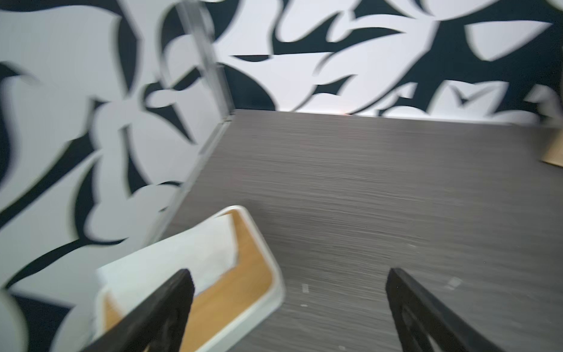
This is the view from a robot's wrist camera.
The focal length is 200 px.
> Could you check if point column 243, row 98 is closer to the camera than 45 cm? Answer yes or no.
no
> How much is the distance from point column 316, row 90 to point column 202, row 59?
29.1 cm
> Q: distance between point column 155, row 220 and point column 320, row 236?
33.1 cm
> Does point column 316, row 90 fall at a range of less than 100 cm from the camera? Answer yes or no.
yes
> I'm wondering how far point column 243, row 98 is from point column 342, row 230.
43.3 cm
> What's the depth to point column 155, row 220?
41.9 cm
> State how much farther from the camera point column 342, row 230 is than point column 125, row 260.
10.0 cm
> Please report the distance between the lens and point column 320, row 236.
31.2 cm
